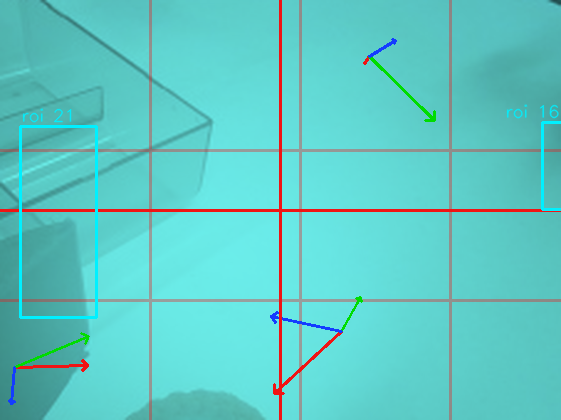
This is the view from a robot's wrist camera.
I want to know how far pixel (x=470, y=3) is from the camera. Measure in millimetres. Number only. 461
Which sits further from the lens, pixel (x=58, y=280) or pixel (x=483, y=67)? pixel (x=483, y=67)
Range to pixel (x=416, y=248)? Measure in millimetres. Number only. 231
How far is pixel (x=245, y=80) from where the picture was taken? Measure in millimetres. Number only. 299
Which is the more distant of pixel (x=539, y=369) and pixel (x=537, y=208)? pixel (x=537, y=208)
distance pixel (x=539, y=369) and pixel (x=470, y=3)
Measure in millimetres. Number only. 364
